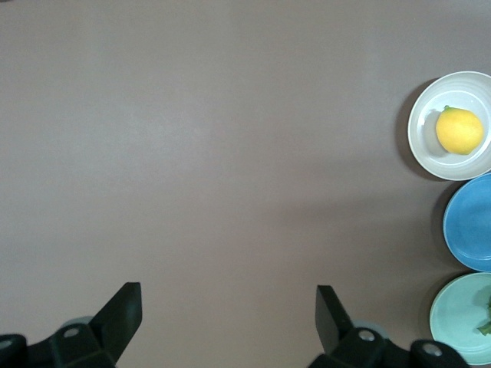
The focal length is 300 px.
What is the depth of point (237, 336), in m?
0.618
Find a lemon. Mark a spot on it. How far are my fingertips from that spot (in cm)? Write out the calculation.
Where the fingertips would meet: at (229, 299), depth ≈ 16.4 cm
Lemon: at (459, 128), depth ≈ 50.5 cm
Ahead = object depth - fingertip depth = 50.5 - 16.4 = 34.1 cm
Right of the fingertips ≈ 37.3 cm
Down from the fingertips ≈ -16.3 cm
Distance = √(ahead² + right² + down²) = √(34.1² + 37.3² + (-16.3)²) = 53.1 cm
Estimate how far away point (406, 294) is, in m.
0.606
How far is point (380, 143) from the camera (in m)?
0.568
